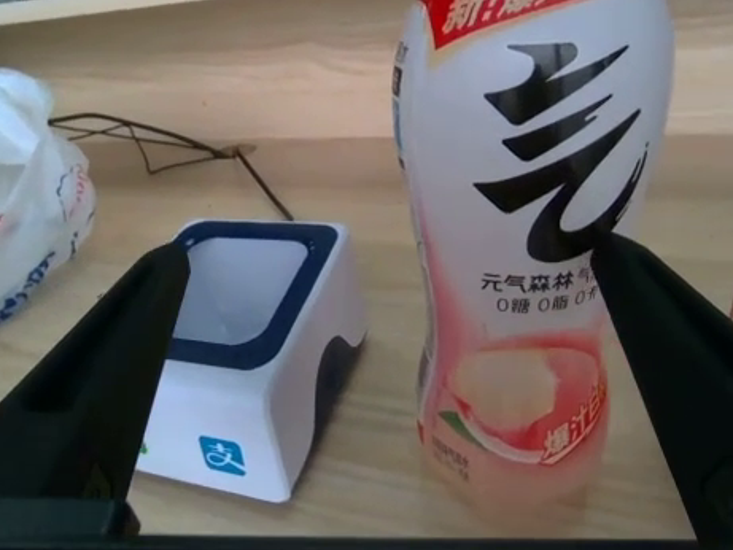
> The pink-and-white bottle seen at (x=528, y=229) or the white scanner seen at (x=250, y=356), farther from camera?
white scanner
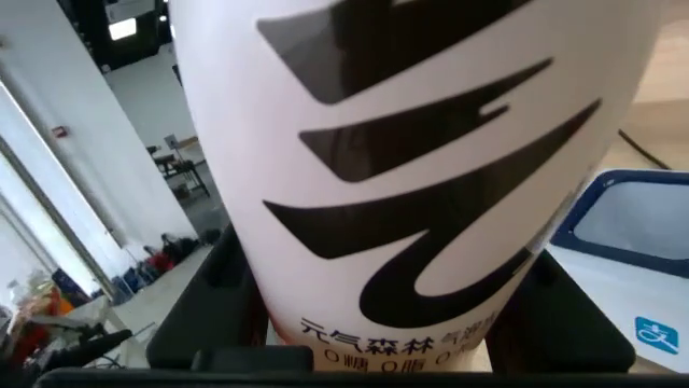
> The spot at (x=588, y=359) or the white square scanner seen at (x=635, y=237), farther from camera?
white square scanner seen at (x=635, y=237)
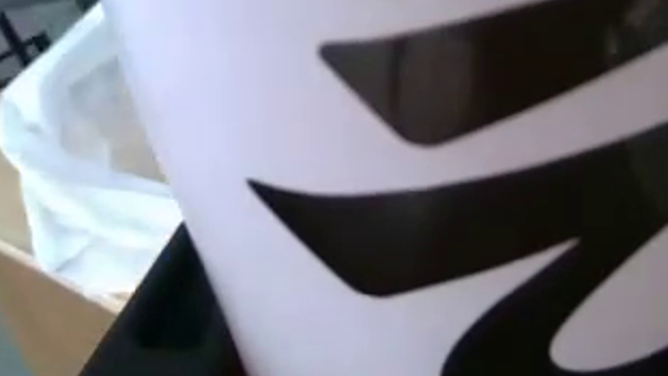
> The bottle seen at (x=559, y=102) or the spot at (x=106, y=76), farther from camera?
spot at (x=106, y=76)
